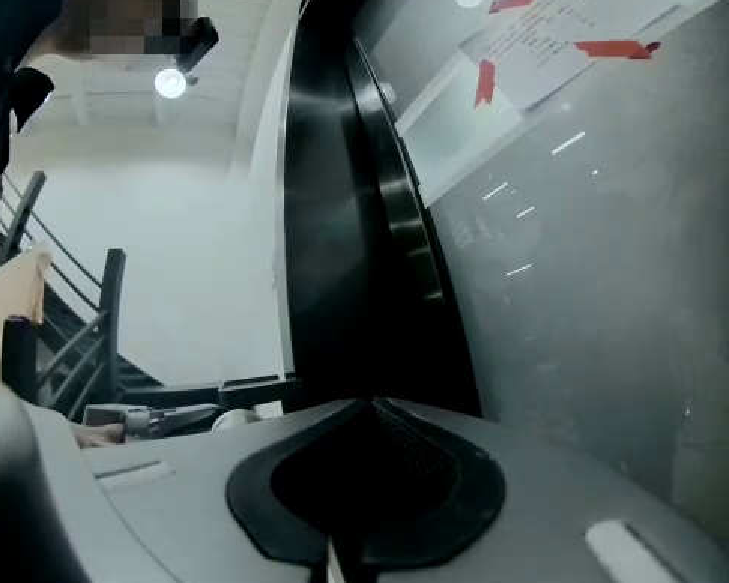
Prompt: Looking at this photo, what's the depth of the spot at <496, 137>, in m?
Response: 0.262m or so.

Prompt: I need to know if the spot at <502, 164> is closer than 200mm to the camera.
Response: no

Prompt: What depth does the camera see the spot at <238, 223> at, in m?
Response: Around 3.388m.

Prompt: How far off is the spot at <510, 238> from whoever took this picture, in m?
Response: Depth: 0.265m.

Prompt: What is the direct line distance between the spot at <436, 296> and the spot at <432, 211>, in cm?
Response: roughly 15.3cm

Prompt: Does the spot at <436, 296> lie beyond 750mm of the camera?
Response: no

